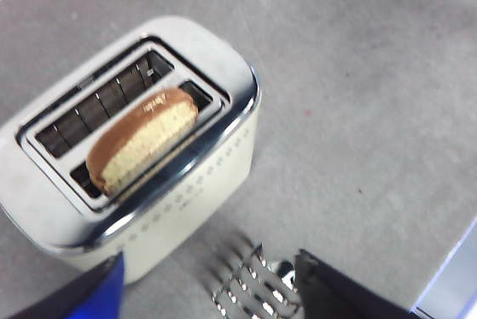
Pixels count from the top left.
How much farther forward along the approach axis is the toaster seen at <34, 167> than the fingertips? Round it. Around 8 in.
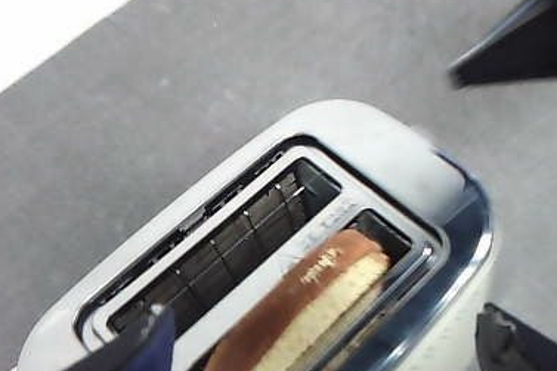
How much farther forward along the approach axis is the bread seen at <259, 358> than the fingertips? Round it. Around 5 in.
